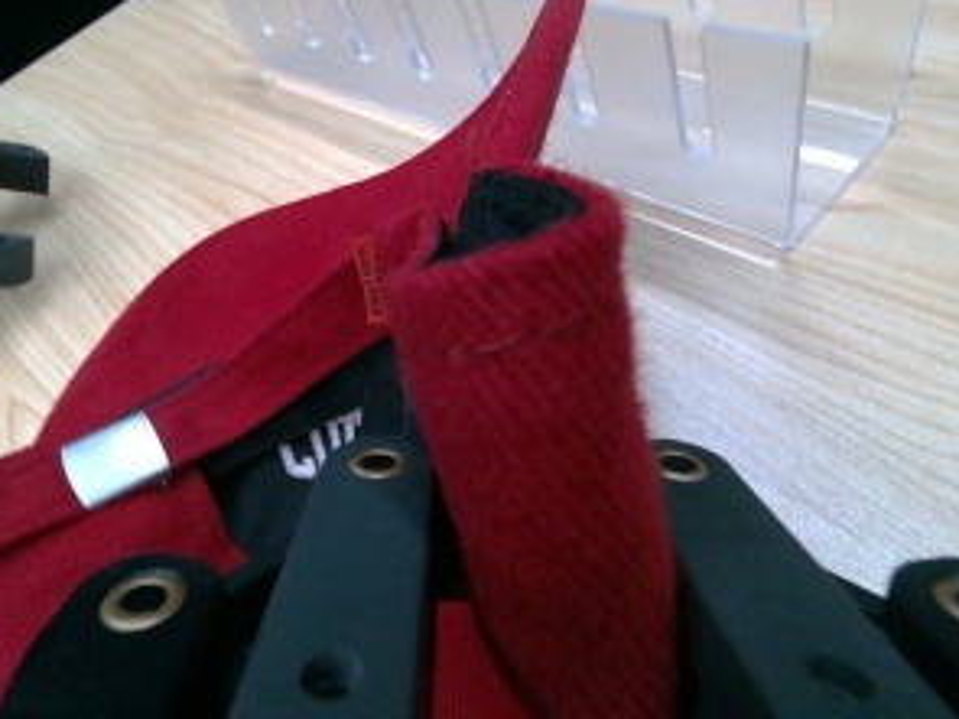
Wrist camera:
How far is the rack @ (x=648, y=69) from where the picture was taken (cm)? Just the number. 18.9
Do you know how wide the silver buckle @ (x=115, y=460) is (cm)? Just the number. 2.6
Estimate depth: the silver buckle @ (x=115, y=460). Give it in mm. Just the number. 197
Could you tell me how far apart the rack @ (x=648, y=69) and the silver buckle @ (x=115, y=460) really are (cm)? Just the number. 18.1
